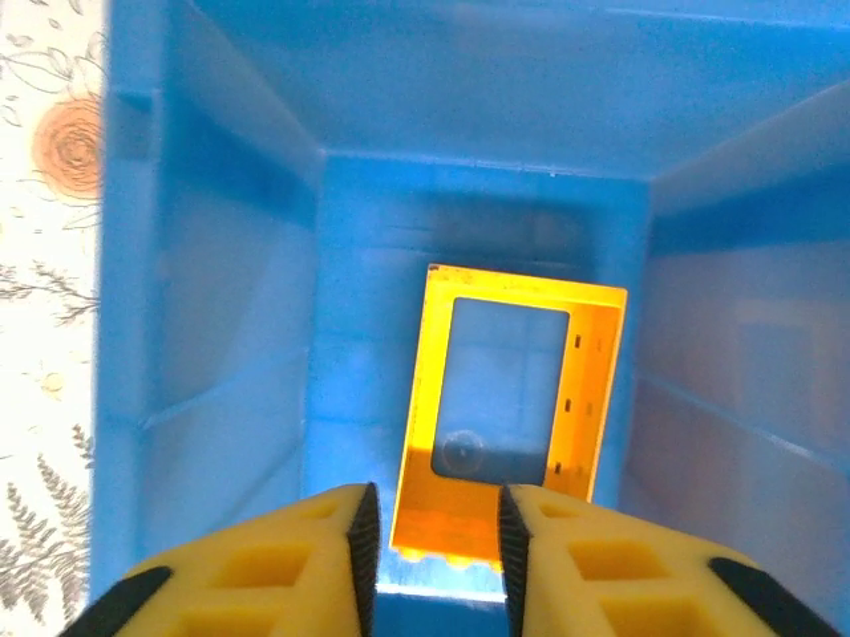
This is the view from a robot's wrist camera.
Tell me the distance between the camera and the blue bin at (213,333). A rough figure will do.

123 millimetres

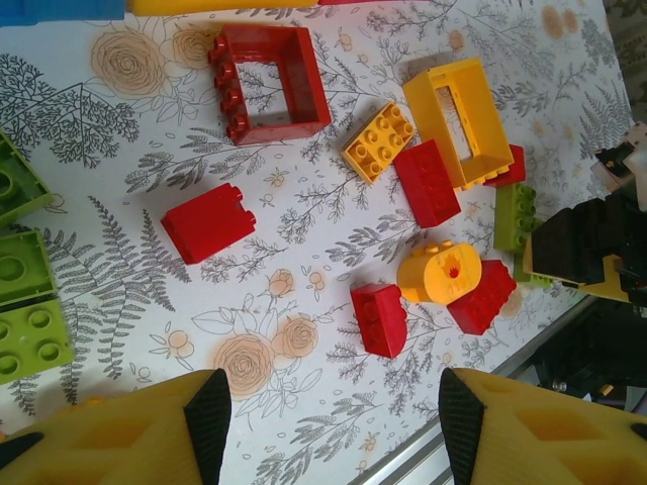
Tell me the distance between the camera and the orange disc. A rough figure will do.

291 millimetres

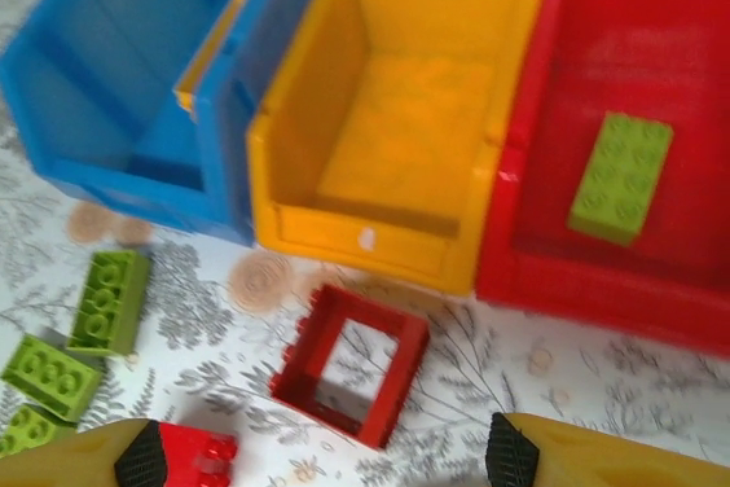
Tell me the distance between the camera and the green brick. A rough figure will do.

253 millimetres

